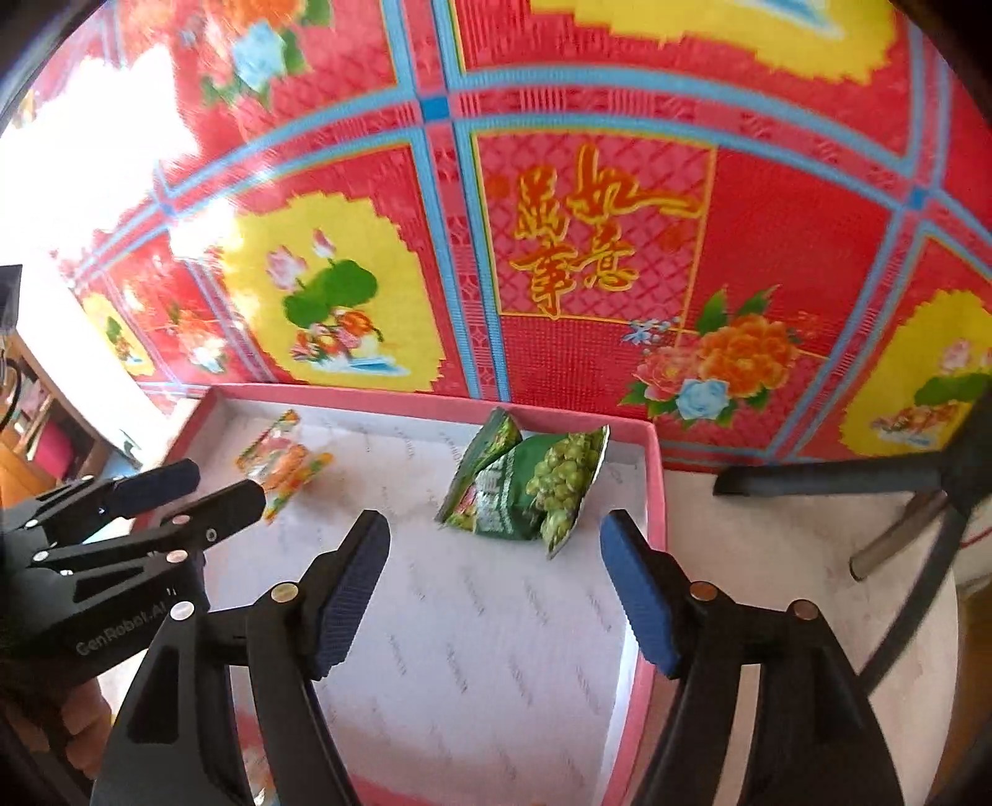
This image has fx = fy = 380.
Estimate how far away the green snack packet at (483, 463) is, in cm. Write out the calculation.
Real size ≈ 5.6 cm
Edge pixels: (450, 525), (509, 416)
Size in pixels = √((509 − 450)² + (525 − 416)²) = 124 px
Depth = focal length × real size ÷ size in pixels = 380 × 5.6 ÷ 124 = 17.2 cm
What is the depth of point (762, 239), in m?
0.083
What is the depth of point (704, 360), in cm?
12.5
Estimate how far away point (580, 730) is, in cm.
10.6
